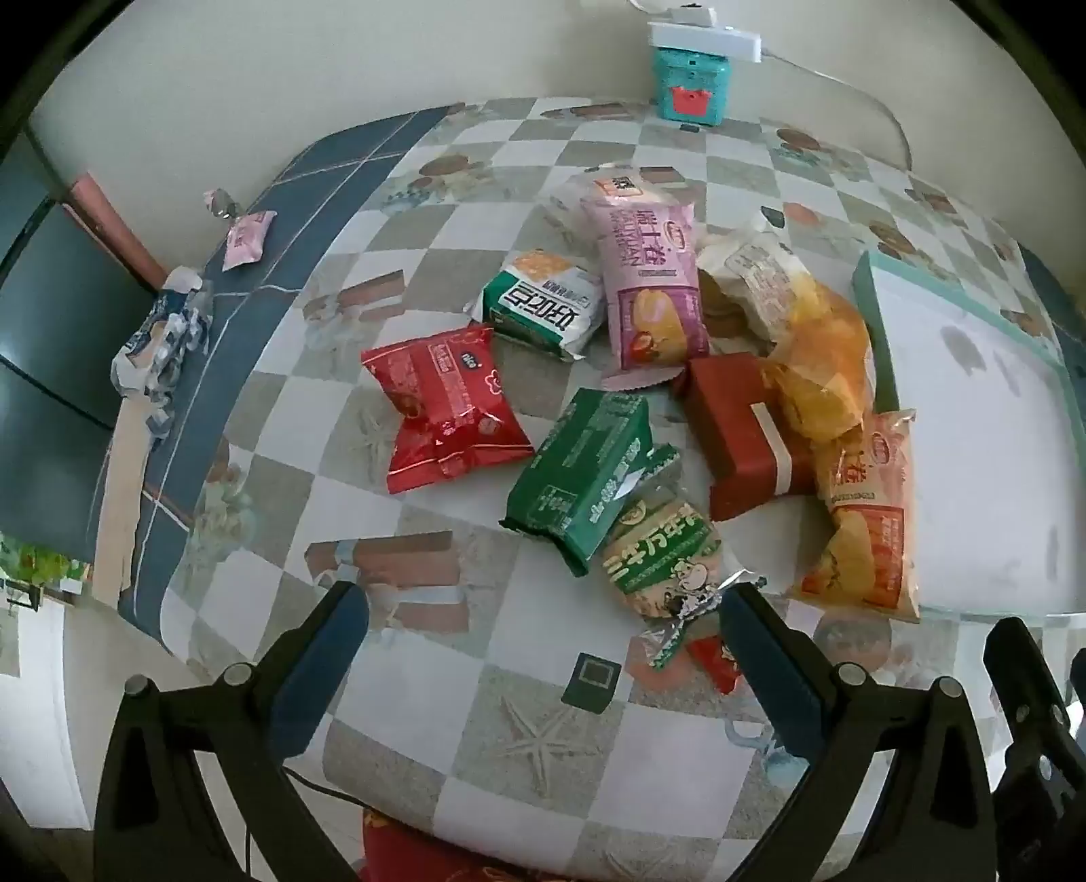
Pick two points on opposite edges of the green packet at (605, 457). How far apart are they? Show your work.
Actual span ≈ 6.9 cm
Edge pixels: (550, 540), (645, 399)
Span in pixels = sqrt((645 - 550)^2 + (540 - 399)^2) = 170 px
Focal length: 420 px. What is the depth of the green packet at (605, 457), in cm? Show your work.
Distance from the camera = focal length * actual span / span in pixels = 420 * 6.9 / 170 = 17.0 cm
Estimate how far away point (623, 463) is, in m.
0.165
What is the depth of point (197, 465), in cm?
24.7
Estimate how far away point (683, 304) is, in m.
0.183
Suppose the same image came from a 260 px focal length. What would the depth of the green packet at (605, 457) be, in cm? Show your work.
Distance from the camera = focal length * actual span / span in pixels = 260 * 6.9 / 170 = 10.6 cm
